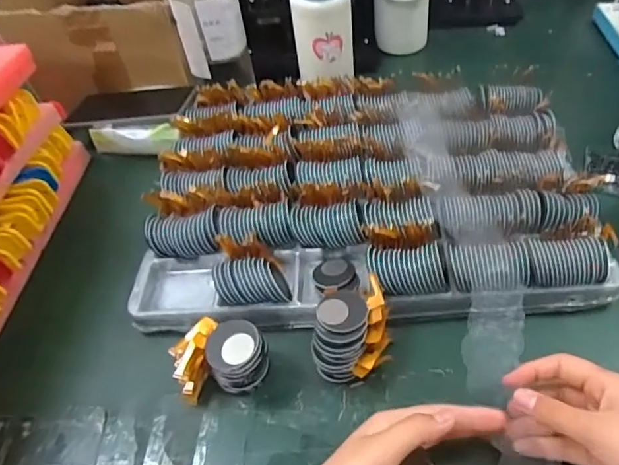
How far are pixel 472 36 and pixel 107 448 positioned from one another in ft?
2.417

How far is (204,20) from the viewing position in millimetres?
579

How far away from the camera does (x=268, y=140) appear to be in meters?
0.539

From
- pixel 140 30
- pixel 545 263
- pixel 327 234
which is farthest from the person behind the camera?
pixel 140 30

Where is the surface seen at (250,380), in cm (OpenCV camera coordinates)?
(-4.6, 12.1, 40.9)

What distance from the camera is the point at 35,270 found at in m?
0.531

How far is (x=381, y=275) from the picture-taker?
16.69 inches

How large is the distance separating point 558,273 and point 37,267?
513mm

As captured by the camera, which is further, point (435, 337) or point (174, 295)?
point (174, 295)

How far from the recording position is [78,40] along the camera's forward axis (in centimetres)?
64.8

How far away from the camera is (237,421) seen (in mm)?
401

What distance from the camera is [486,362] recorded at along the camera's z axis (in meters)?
0.354

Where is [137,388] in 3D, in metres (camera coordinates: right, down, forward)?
(-0.143, 0.133, 0.440)

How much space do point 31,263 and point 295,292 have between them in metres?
0.275

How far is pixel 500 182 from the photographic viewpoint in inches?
17.39

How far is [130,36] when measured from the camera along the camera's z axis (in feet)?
2.041

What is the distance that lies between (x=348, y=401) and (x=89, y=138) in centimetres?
48.4

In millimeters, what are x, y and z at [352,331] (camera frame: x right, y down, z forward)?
(36, 79, 389)

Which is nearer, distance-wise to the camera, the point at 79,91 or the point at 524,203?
the point at 524,203

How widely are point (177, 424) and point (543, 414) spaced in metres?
0.281

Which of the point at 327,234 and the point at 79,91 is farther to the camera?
the point at 79,91

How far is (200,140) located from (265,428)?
32.7cm

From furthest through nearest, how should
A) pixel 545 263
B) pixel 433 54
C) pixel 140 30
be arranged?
pixel 433 54 → pixel 140 30 → pixel 545 263
